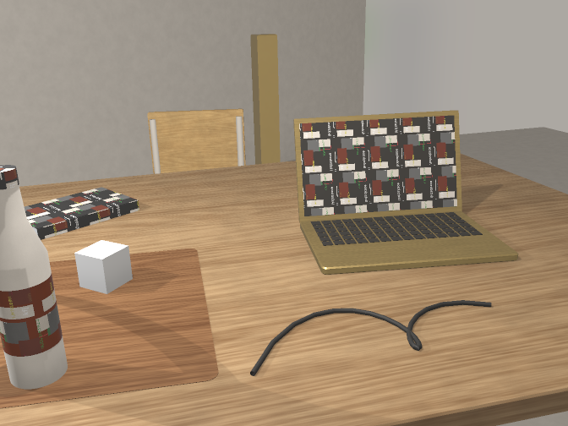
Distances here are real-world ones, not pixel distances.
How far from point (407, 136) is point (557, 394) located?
550 millimetres

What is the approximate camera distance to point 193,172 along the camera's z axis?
138.7 cm

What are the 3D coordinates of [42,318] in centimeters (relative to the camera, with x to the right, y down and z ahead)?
(-24.7, 10.8, 55.4)

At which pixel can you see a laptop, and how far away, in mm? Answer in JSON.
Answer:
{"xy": [386, 193], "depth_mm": 1013}

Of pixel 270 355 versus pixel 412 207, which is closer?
pixel 270 355

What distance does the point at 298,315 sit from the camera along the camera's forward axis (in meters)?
0.707

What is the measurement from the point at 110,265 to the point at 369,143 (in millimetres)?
504

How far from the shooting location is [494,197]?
1143mm

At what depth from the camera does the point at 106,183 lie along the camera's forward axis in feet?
4.274

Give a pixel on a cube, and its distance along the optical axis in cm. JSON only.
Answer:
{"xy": [103, 266], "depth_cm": 75.4}

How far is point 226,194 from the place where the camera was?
1.199 meters

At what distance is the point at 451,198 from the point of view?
103.0 cm

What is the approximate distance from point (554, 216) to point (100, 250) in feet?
2.602

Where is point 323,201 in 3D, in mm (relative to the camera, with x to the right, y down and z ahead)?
(70, -21, 999)

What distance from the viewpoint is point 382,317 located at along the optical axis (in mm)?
692

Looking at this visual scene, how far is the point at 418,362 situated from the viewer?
24.04 inches

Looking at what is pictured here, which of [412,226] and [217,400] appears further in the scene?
[412,226]

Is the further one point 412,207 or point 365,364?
point 412,207

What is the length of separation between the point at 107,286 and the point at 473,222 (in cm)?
61.8

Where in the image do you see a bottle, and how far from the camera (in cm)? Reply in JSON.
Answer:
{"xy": [21, 286], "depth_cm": 53.2}
